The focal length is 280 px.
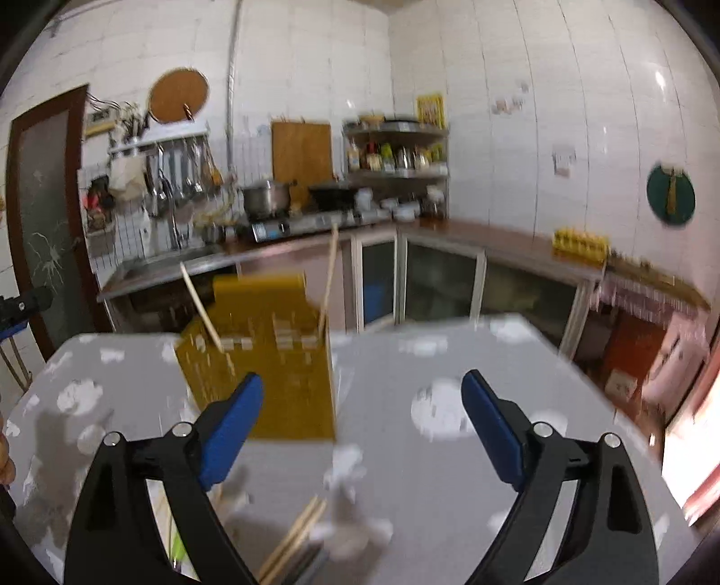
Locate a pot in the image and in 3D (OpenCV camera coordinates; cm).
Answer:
[265, 198], at (-45.6, -46.1, 120.9)

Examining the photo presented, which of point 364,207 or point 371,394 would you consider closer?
point 371,394

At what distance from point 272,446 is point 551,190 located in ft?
5.702

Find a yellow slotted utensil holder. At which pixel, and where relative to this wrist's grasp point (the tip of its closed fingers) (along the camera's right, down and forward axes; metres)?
[269,356], offset (-0.080, 0.015, 0.096)

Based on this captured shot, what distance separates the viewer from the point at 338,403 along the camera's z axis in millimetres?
331

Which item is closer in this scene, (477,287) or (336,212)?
(477,287)

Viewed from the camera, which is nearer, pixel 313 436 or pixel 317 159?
pixel 313 436

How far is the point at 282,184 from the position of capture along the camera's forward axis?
4.037 ft

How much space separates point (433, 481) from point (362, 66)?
2.420 m

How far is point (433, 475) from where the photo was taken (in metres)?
0.229

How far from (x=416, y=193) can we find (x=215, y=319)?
196.7 centimetres

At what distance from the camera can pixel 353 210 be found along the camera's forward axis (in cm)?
144.2

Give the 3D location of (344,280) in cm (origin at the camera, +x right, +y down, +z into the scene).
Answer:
(-9.0, -8.3, 148.3)

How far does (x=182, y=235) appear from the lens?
125.4cm

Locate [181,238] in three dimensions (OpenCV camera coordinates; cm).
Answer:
(-96.8, -30.7, 124.7)

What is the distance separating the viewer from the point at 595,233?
1.105m

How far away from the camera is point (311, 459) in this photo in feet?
0.830

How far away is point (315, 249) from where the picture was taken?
4.274 feet

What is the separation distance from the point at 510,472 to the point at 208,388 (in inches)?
10.43

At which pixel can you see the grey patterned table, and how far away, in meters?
(427,473), 0.233 meters
